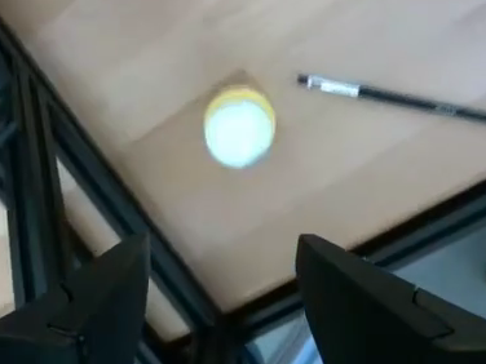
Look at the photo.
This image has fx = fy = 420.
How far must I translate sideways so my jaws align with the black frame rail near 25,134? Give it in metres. left: 0.095m
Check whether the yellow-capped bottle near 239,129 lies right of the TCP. yes
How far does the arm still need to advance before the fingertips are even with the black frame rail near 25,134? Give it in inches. 4.7in
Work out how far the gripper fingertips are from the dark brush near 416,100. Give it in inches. 7.9in
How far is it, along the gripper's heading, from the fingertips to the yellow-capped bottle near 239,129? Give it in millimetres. 70mm
